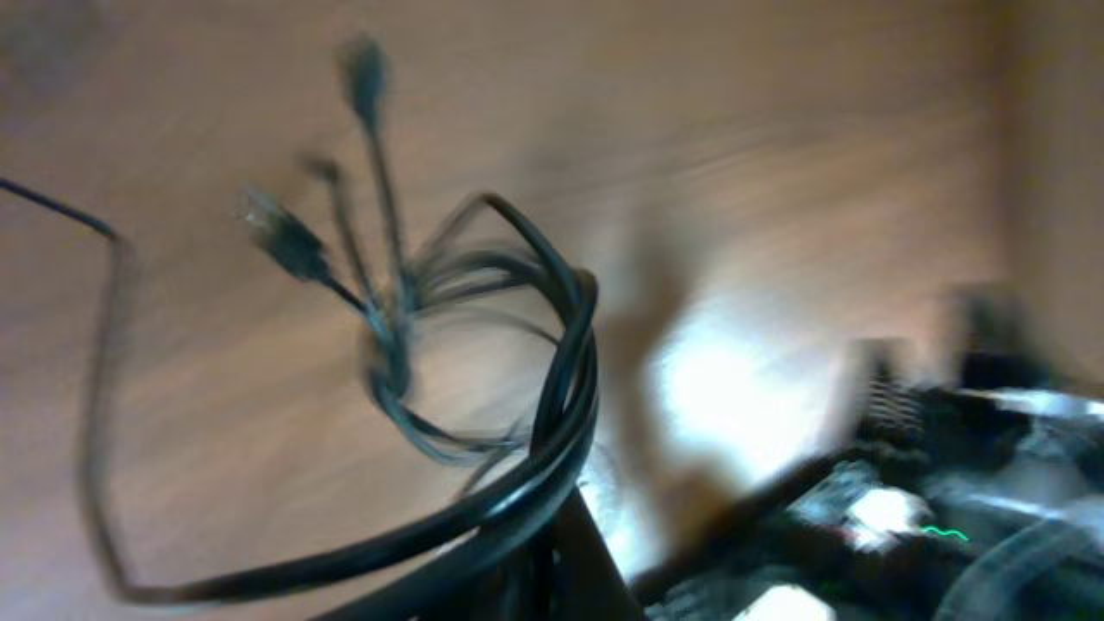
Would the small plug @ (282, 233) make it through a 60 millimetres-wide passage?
yep

